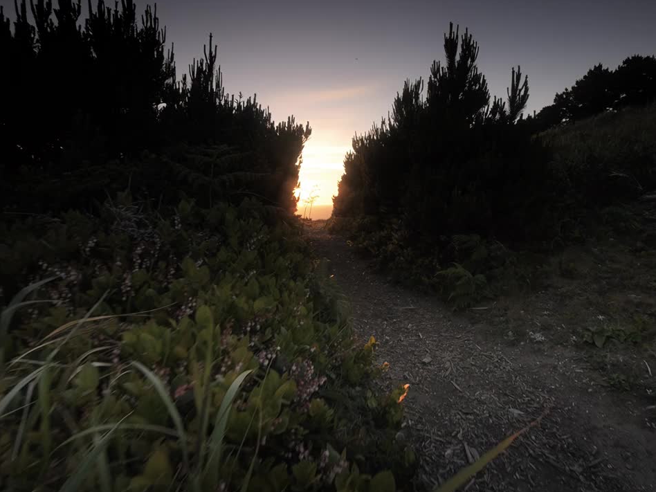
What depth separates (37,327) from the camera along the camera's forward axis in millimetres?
1436

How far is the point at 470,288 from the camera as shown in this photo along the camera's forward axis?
16.2ft

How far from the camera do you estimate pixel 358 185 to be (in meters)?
9.20

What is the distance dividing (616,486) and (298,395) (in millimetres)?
2563

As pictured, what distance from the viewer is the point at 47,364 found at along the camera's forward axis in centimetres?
101

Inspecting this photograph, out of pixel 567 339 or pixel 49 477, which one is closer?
pixel 49 477

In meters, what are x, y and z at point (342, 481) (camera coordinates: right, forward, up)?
(0.05, 1.04, -0.79)

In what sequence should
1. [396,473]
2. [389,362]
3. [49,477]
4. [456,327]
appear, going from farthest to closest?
[456,327] > [389,362] > [396,473] > [49,477]

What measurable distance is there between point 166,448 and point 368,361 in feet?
5.64

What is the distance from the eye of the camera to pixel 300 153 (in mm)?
6294

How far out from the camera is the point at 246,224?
313 cm

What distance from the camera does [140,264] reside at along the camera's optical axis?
2261 mm

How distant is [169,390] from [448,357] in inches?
143

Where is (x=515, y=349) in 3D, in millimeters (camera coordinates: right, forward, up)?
(2391, 3943, -1322)

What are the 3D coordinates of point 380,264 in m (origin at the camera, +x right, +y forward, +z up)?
(1.09, 6.52, -0.39)

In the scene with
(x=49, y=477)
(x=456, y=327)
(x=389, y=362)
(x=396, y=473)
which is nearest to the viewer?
(x=49, y=477)

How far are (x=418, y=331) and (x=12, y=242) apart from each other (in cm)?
442

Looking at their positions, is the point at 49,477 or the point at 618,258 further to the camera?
the point at 618,258

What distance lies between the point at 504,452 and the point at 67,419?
9.88 feet

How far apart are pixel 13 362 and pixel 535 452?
3330 millimetres

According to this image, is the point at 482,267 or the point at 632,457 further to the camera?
the point at 482,267

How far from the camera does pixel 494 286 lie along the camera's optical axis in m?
5.04

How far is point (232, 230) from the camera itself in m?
2.93
